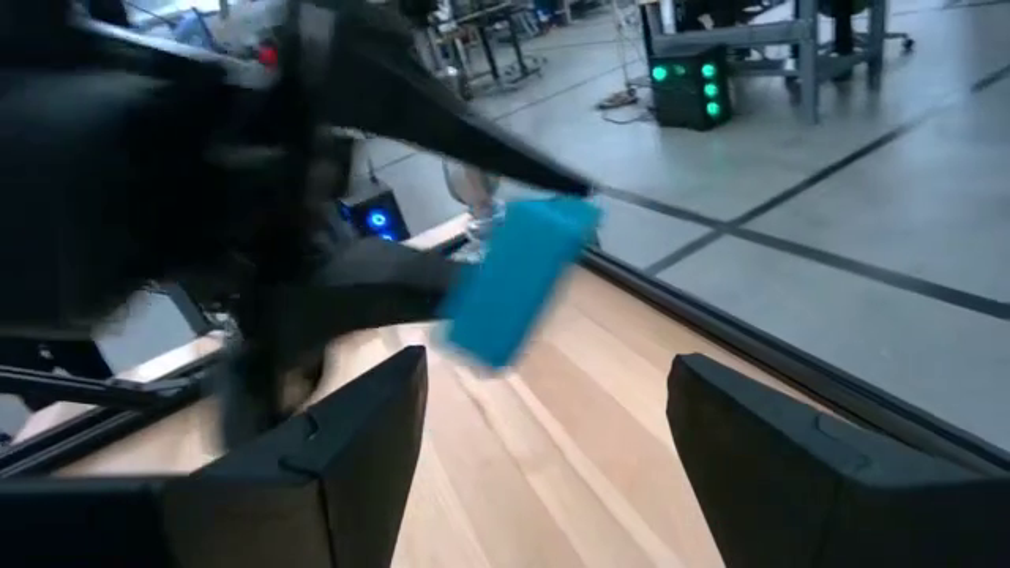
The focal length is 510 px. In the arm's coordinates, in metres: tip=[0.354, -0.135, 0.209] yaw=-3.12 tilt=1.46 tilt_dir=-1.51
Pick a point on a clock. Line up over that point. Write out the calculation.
Clock: pixel (521, 276)
Spot straight below the gripper: (552, 367)
Offset right in the picture ~ 0.000 m
Offset up in the picture ~ 0.001 m
Picture right, in the arm's axes = (cos(yaw), sin(yaw)) = (cos(-3.12), sin(-3.12)) = (-1.000, -0.022)
Picture up, in the arm's axes = (-sin(yaw), cos(yaw)) = (0.022, -1.000)
Move = offset right * picture right + offset up * picture up = 0.000 * (-1.000, -0.022) + 0.001 * (0.022, -1.000) = (0.000, -0.001) m
Goal = tip + move = (0.354, -0.135) + (0.000, -0.001) = (0.354, -0.136) m
Length of the move = sqrt(0.000**2 + (-0.001)**2) = 0.001 m
Lined up before the move (within 0.02 m)? 0.001 < 0.02, so yes
